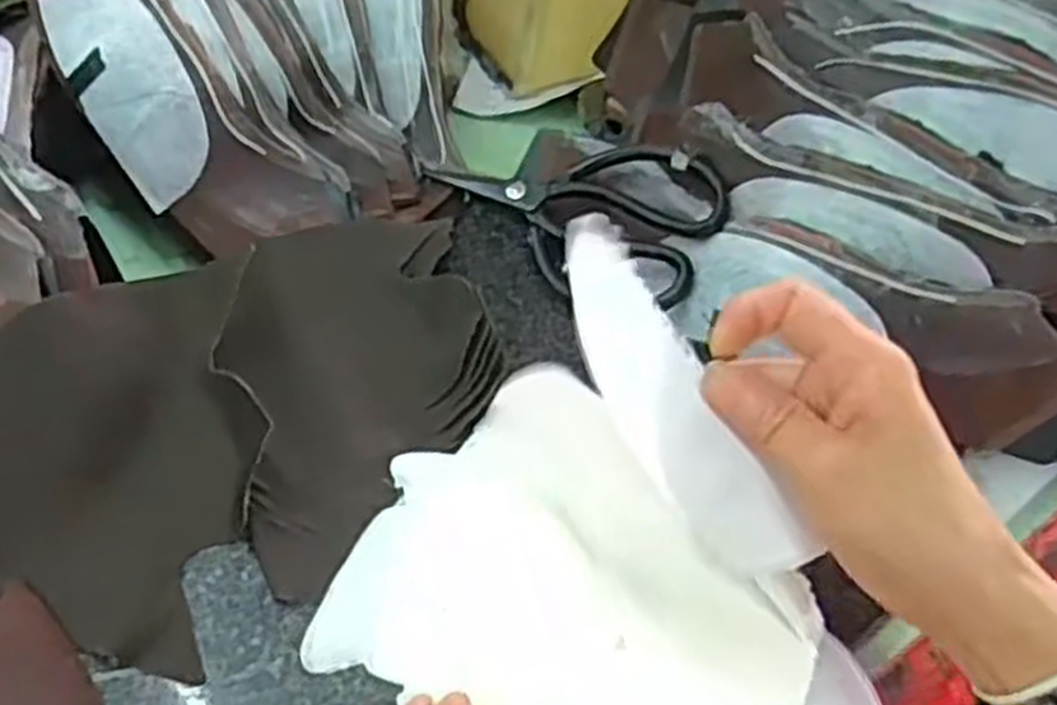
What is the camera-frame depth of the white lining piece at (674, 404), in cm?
34.3
